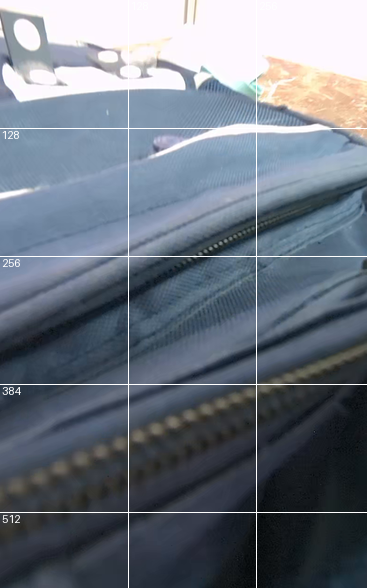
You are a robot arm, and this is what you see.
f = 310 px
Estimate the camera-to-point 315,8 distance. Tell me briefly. Approximately 24.9 inches.
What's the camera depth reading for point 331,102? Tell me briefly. 19.3 inches.
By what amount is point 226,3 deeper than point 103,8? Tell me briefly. Close to 5.0 inches.
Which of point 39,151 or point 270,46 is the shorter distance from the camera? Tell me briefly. Point 39,151 is closest.
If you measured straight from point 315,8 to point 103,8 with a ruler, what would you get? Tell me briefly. It's about 16.1 inches.
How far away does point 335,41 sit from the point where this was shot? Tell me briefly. It's about 25.5 inches away.
